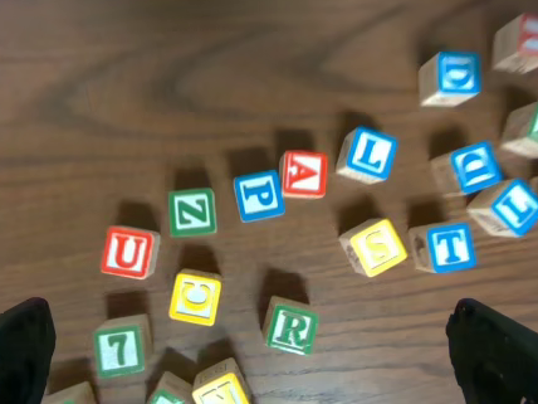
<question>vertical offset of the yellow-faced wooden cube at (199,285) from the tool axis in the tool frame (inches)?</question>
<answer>Shift 4.3 inches down.</answer>
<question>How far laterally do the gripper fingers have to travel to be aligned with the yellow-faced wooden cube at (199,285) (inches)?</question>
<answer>Best guess: 1.2 inches left.</answer>
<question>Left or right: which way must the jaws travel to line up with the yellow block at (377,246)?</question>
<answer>Pretty sure it's right.</answer>
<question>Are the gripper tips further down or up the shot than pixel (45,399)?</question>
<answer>The gripper tips are further up in the shot.</answer>
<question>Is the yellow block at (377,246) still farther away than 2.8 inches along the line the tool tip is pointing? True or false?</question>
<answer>True</answer>
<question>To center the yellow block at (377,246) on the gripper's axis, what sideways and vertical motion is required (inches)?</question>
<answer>Shift 3.5 inches right and 3.6 inches down.</answer>
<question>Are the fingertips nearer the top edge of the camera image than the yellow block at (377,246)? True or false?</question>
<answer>False.</answer>
